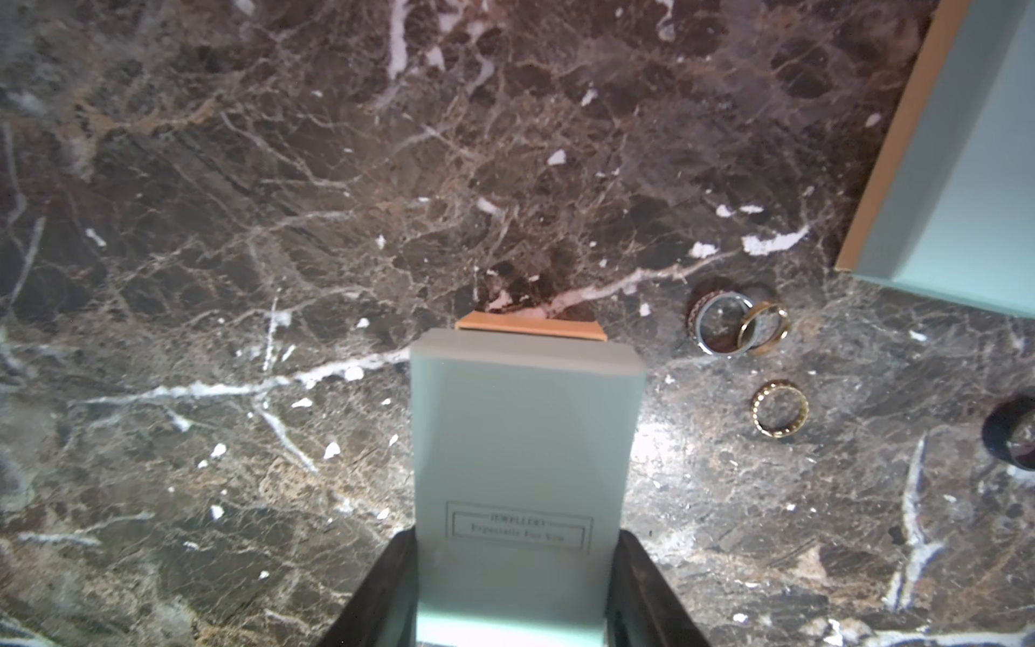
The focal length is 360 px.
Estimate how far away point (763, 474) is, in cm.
14.3
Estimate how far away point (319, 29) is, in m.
0.126
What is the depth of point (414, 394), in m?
0.081
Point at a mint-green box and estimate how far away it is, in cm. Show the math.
Position in the image: (523, 442)
Endpoints: (415, 487), (625, 487)
Size in pixels = 625 - 415 = 210 px
True size ≈ 4.9 cm
Distance from the camera = focal length * true size / size in pixels = 360 * 4.9 / 210 = 8.4 cm
